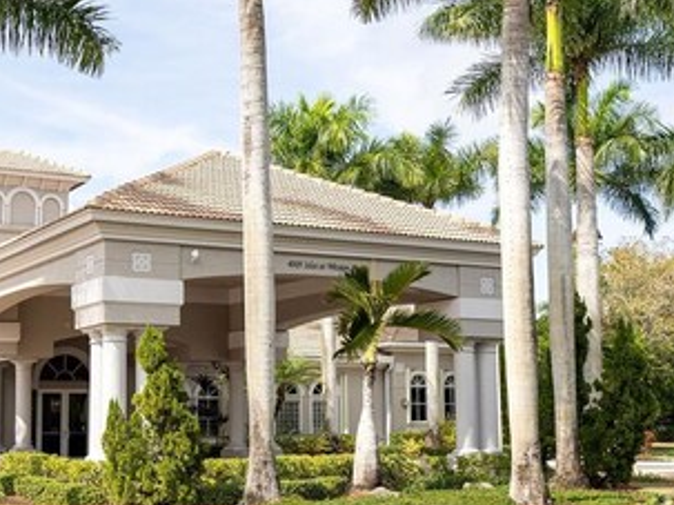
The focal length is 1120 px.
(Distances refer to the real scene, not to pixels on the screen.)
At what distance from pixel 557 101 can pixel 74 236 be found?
9489mm

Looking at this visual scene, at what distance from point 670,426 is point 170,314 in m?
39.2

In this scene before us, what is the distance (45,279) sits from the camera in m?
22.9

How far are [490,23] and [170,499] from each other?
1455 centimetres

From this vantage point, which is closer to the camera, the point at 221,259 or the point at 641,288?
the point at 221,259

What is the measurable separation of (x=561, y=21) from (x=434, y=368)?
1691 centimetres

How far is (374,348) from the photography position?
19.9 metres

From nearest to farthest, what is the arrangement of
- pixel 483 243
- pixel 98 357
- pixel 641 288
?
pixel 98 357
pixel 483 243
pixel 641 288

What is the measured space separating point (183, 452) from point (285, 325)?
1272 cm

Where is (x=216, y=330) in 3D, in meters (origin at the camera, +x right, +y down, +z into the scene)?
(-3.49, 2.26, 32.27)

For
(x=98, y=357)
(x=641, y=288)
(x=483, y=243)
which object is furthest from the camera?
(x=641, y=288)

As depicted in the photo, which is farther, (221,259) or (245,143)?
(221,259)

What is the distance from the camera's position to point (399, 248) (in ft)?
79.3

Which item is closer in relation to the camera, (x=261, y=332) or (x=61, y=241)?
(x=261, y=332)

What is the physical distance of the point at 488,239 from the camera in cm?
2531

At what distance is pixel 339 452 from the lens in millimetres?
28008

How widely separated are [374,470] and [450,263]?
6.17m

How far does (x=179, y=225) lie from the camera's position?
21090 millimetres

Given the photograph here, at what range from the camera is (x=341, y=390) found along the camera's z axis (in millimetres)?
44220

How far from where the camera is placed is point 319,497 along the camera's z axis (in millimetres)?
19999

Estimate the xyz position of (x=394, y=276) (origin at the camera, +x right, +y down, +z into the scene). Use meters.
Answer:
(1.00, 0.44, 19.80)

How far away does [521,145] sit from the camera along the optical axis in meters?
17.7

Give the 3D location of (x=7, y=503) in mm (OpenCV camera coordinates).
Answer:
(-5895, 4507, 19560)
